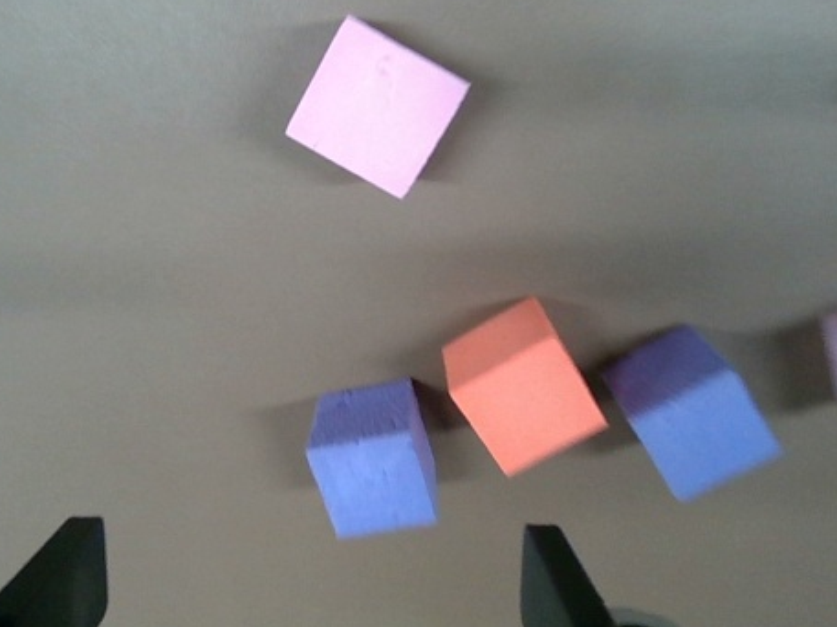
Suppose a light puff of air blows the purple block at (x=372, y=459) slightly toward the camera's right. Do the purple block at (x=372, y=459) and the orange block at (x=519, y=385) end up further apart or closer together? Answer: closer together
Listing the orange block at (x=519, y=385) and the purple block at (x=372, y=459) by position from left to right, someone accidentally reversed the order. Which ended up last, the purple block at (x=372, y=459) or the orange block at (x=519, y=385)? Answer: the purple block
